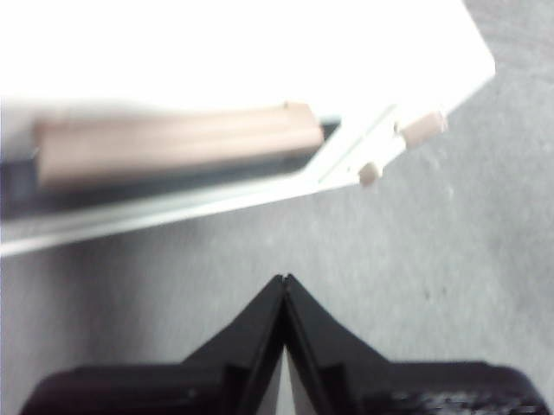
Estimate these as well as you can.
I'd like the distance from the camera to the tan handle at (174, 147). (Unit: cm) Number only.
18.4

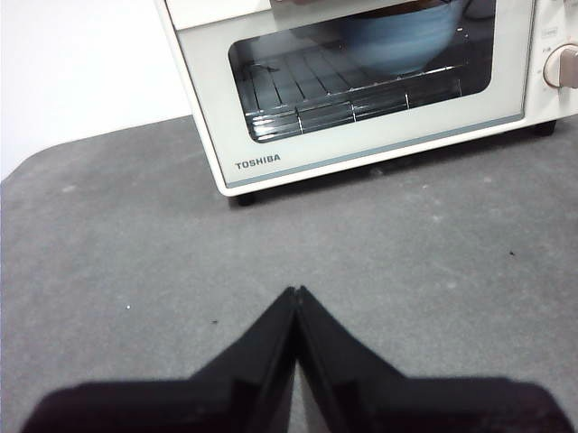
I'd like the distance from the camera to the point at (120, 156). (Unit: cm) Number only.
59.9

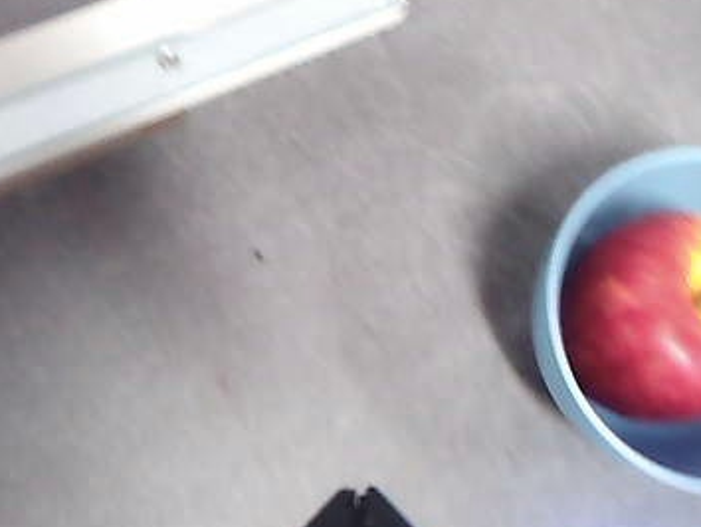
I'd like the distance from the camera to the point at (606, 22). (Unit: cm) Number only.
39.3

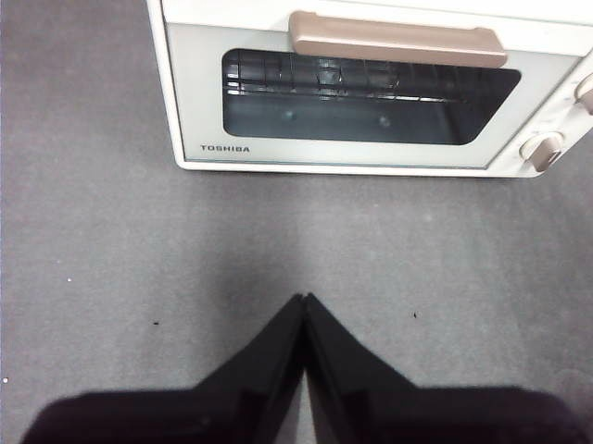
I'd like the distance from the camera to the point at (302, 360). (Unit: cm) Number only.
11.5

